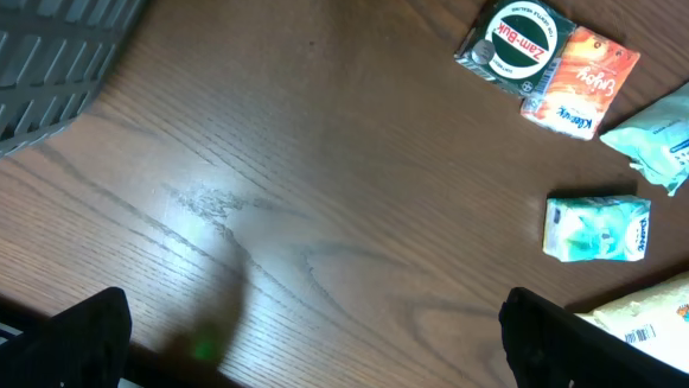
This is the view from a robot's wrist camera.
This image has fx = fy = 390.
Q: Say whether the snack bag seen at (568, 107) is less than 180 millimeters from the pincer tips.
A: No
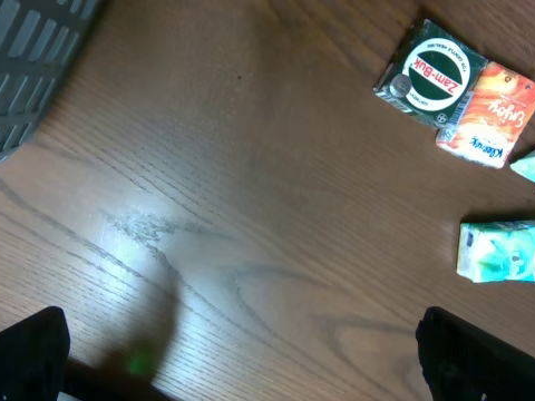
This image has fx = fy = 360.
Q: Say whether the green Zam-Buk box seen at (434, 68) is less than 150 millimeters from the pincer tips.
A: No
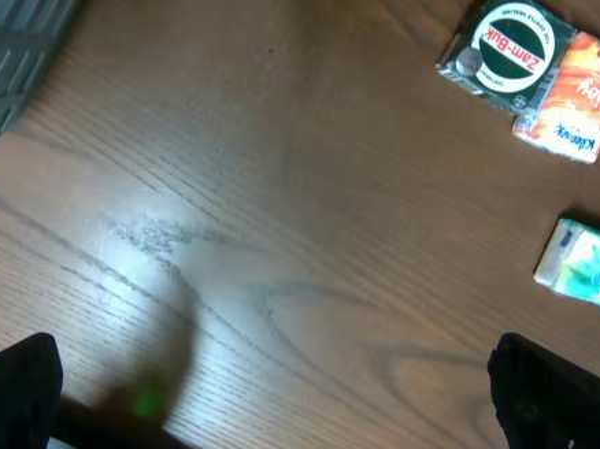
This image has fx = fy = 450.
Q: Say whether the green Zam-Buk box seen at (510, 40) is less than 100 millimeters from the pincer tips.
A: No
